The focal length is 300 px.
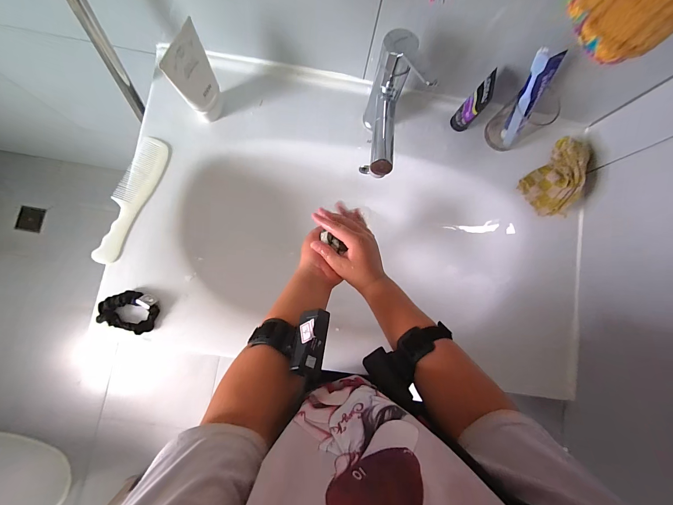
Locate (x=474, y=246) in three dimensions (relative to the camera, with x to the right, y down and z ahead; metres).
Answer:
(0.286, -0.013, 0.612)

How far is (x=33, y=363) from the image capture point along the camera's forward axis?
1489 millimetres

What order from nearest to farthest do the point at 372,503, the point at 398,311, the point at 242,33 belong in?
1. the point at 372,503
2. the point at 398,311
3. the point at 242,33

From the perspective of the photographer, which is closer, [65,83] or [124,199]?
[124,199]

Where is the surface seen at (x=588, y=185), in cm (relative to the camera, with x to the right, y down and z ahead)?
(46.8, -12.5, 54.8)

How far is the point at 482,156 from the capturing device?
21.55 inches

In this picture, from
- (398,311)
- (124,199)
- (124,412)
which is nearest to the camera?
(398,311)

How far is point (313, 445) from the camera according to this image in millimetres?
239

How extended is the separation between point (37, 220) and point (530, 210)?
1836 millimetres

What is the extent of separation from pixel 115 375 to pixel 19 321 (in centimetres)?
64.5

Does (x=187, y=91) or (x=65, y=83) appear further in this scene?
(x=65, y=83)

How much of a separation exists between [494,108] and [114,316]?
70.8 centimetres

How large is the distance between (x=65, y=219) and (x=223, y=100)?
68.40 inches

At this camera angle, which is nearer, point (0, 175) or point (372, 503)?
point (372, 503)

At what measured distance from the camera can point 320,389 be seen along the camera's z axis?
0.322 m

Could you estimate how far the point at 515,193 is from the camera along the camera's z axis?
548mm

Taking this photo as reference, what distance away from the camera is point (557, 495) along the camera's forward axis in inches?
7.80

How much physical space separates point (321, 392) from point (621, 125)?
65.0 cm

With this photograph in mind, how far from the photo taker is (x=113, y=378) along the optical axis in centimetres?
125.8

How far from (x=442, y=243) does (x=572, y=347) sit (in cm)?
28.7

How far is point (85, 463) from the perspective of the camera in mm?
1191

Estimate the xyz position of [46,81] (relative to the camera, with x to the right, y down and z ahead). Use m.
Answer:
(-1.442, -0.852, 1.494)

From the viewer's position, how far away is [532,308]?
554 mm
